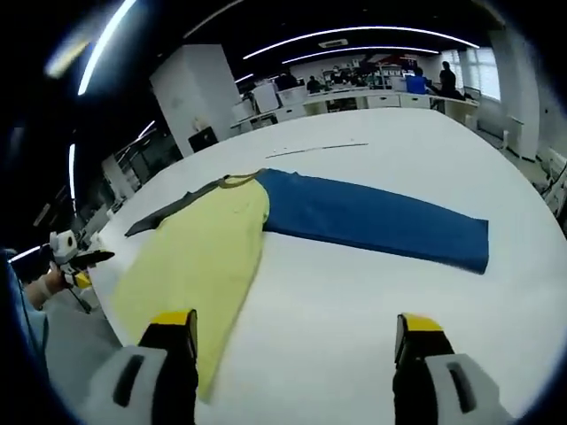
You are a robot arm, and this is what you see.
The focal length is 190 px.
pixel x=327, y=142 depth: 46.8 cm.
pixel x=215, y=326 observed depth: 16.5 cm.
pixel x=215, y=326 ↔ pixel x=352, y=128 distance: 61.6 cm.
